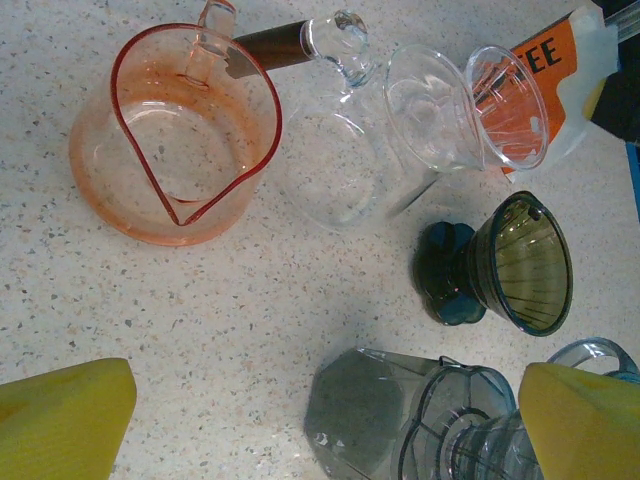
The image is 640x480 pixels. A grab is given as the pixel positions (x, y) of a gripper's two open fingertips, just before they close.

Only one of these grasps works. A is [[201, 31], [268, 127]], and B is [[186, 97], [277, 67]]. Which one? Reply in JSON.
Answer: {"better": "B", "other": "finger_hits_object"}

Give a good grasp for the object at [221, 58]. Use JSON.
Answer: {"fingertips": [[101, 76], [261, 177]]}

